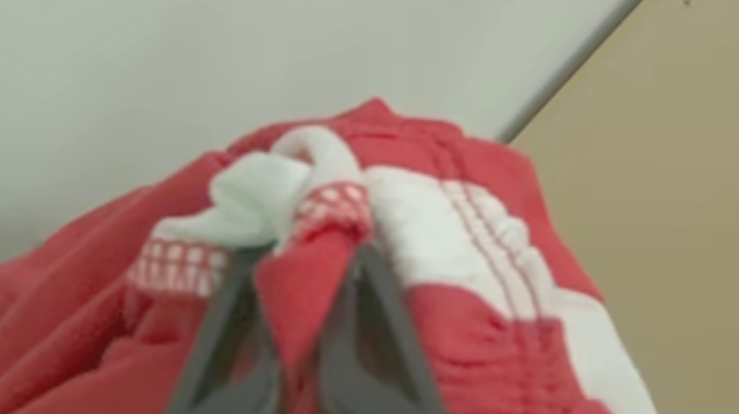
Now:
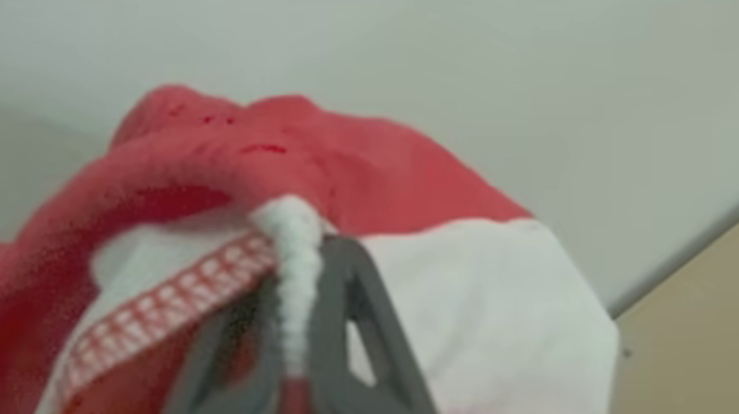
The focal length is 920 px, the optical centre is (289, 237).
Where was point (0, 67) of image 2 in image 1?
out of view
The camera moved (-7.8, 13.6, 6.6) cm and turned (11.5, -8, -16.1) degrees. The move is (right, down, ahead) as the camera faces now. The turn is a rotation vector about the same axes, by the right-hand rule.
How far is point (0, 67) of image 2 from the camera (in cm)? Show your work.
Same point in image 1: out of view, so can't triangulate
Depth by eye: about 57.6 cm
